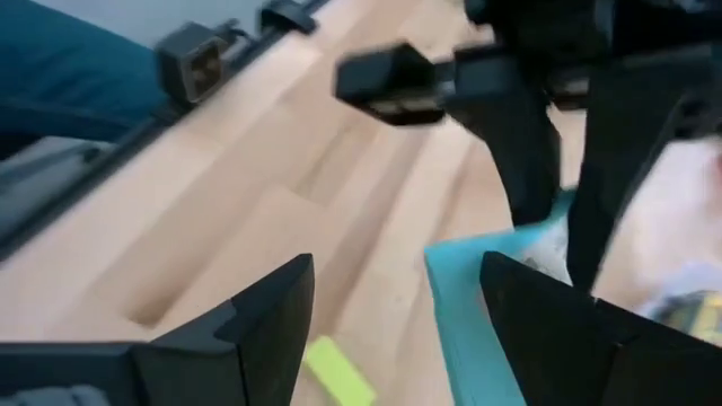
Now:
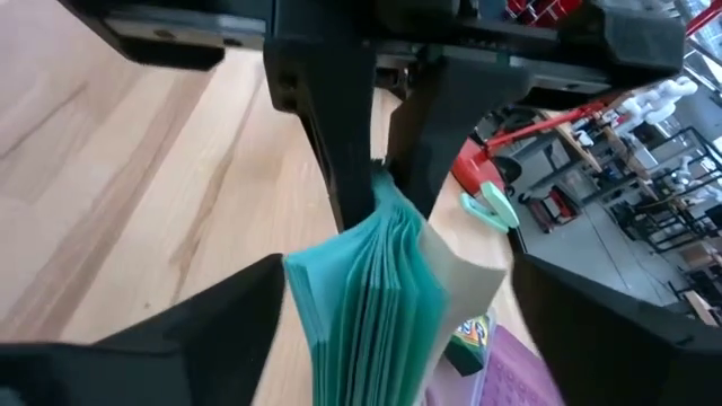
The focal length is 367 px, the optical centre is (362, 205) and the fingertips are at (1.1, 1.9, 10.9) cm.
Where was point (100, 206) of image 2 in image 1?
[365, 214]
